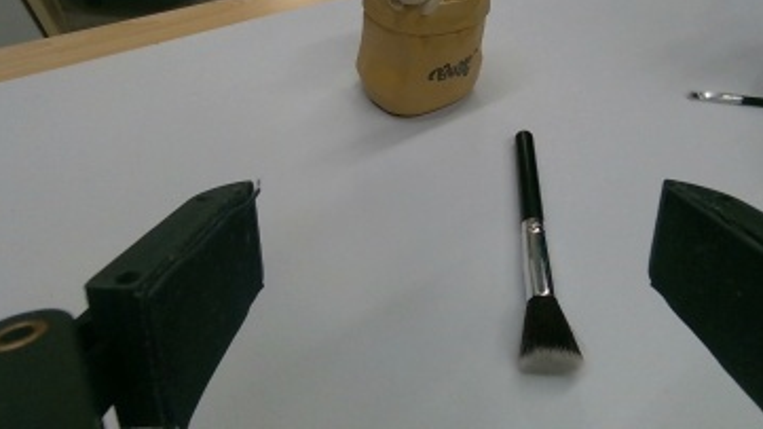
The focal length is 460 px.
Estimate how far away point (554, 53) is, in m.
0.372
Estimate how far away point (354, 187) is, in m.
0.262
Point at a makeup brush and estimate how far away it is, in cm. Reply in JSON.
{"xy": [548, 349], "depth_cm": 18.2}
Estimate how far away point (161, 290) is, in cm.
6.2
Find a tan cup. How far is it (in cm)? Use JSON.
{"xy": [419, 64], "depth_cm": 27.6}
